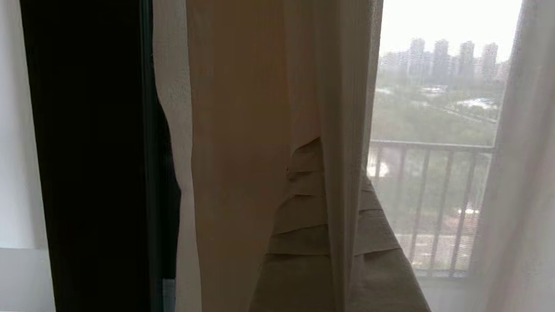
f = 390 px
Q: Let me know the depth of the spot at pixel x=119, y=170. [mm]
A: The depth is 328 millimetres.
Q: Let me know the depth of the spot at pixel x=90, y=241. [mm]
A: The depth is 328 millimetres.
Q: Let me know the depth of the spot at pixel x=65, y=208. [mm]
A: The depth is 319 millimetres.
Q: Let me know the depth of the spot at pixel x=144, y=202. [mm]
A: The depth is 338 millimetres.
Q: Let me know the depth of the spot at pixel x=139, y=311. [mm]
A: The depth is 349 millimetres.
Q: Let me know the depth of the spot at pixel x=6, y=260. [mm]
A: The depth is 364 millimetres.
